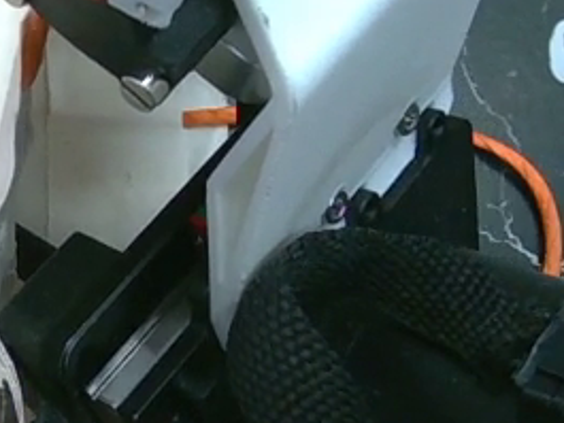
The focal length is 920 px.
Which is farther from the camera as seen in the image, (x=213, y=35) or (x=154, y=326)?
(x=154, y=326)

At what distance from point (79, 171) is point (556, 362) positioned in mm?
171

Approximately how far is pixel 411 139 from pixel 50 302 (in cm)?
6.5

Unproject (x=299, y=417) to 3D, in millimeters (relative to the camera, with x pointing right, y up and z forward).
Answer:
(2, -27, 122)

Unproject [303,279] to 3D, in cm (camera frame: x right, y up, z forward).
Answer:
(0.3, -0.9, 13.2)

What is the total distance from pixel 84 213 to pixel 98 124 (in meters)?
0.027

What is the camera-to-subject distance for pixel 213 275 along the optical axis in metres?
0.127

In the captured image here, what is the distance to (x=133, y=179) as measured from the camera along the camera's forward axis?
10.78 inches

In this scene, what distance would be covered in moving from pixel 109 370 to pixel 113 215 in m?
0.142

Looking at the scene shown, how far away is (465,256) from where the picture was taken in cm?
14.6

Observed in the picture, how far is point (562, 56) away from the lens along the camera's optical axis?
30.5 cm

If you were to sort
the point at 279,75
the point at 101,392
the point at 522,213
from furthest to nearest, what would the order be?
the point at 522,213 → the point at 101,392 → the point at 279,75

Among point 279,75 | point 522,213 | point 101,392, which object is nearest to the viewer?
point 279,75

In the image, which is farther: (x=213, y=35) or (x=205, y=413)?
(x=205, y=413)

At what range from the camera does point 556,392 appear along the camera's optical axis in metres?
0.130

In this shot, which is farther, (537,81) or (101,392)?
(537,81)

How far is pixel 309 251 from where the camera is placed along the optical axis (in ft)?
0.438

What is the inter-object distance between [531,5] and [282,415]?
0.215 meters

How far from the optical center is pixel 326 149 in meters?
0.122

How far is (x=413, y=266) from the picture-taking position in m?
0.143

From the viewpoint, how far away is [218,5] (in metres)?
0.104

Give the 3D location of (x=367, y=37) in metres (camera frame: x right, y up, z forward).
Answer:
(0.008, 0.019, 0.108)

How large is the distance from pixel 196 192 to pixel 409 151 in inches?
1.48
